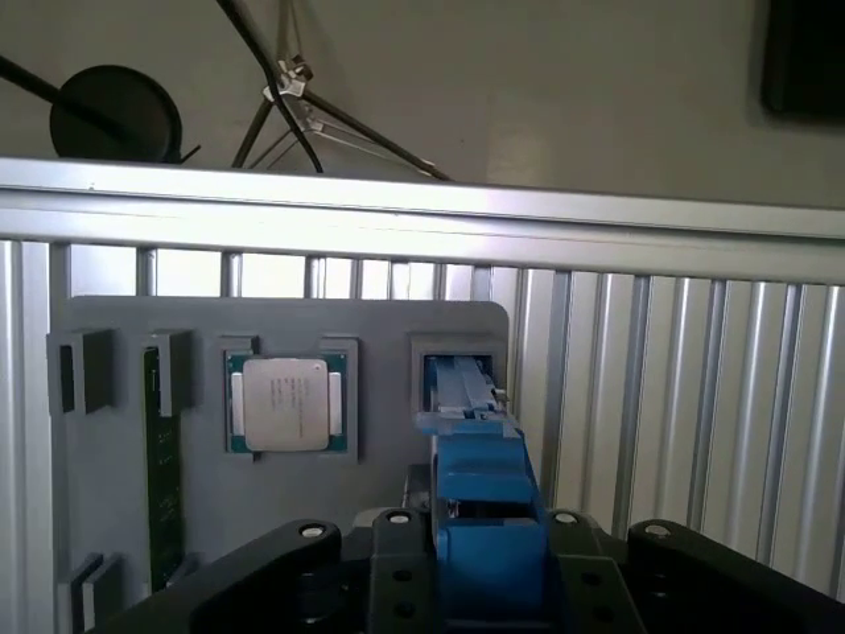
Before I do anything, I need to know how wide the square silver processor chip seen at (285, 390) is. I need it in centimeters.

3.8 centimeters

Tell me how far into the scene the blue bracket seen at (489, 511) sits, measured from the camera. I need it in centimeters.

11.3 centimeters

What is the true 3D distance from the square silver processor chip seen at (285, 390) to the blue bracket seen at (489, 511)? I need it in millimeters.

144 millimeters

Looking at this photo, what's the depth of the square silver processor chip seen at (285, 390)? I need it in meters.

0.235 meters

